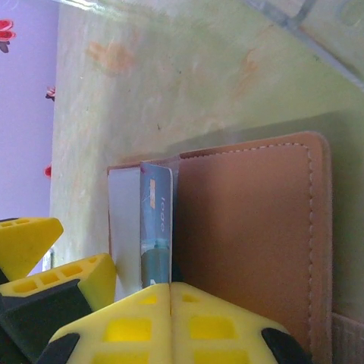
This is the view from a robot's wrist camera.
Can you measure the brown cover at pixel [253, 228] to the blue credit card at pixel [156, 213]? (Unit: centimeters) 4.3 centimeters
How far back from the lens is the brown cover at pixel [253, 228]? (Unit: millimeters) 85 millimeters
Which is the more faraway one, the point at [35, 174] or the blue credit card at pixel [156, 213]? the point at [35, 174]
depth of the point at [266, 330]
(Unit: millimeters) 64 millimeters
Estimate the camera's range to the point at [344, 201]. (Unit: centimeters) 6.9 centimeters
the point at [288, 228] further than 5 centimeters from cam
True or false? true
